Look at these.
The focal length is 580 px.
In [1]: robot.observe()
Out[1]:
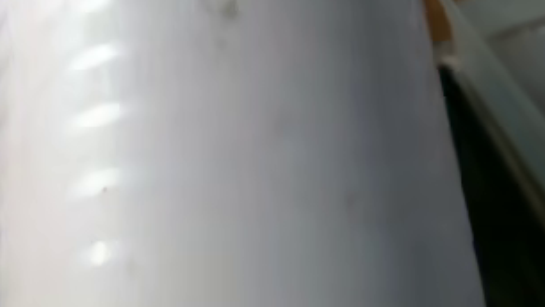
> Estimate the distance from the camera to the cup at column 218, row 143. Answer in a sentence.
The camera is 2.6 inches from the cup at column 218, row 143.
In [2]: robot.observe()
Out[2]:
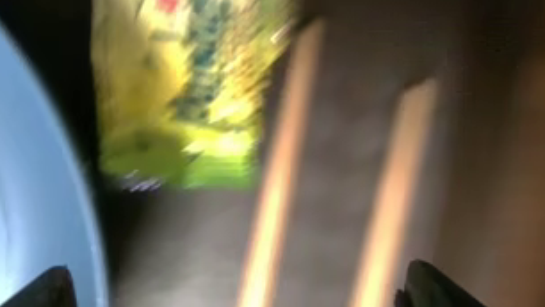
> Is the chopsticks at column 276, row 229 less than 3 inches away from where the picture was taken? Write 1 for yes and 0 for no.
0
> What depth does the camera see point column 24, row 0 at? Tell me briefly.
It's 6.3 inches away.
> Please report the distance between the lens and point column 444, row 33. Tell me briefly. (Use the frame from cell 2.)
Somewhere near 6.6 inches.
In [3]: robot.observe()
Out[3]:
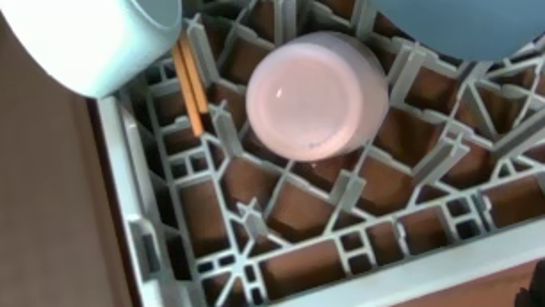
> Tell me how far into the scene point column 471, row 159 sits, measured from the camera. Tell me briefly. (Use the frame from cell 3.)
Looks like 14.6 inches.
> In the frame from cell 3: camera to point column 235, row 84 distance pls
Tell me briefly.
15.2 inches, roughly.
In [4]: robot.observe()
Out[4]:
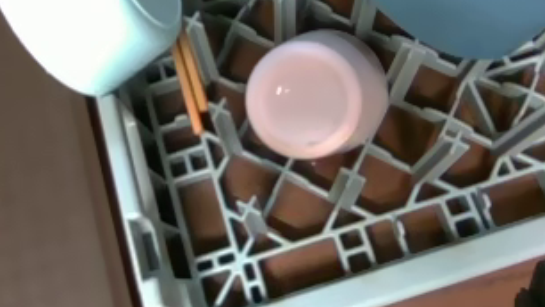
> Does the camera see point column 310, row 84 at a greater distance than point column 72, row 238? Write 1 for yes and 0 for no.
0
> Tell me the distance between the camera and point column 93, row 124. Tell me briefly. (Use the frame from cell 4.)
Point column 93, row 124 sits about 15.3 inches away.
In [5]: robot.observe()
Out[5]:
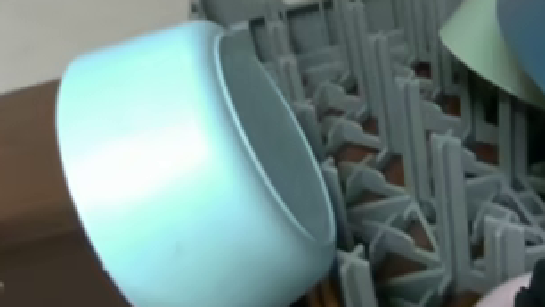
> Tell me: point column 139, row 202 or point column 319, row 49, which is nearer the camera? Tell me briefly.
The nearer one is point column 139, row 202.
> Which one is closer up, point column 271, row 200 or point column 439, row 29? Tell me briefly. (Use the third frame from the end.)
Point column 439, row 29, it seems.
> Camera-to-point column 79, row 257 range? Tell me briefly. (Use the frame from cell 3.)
14.4 inches.
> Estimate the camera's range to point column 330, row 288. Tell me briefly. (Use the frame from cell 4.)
Point column 330, row 288 sits about 12.9 inches away.
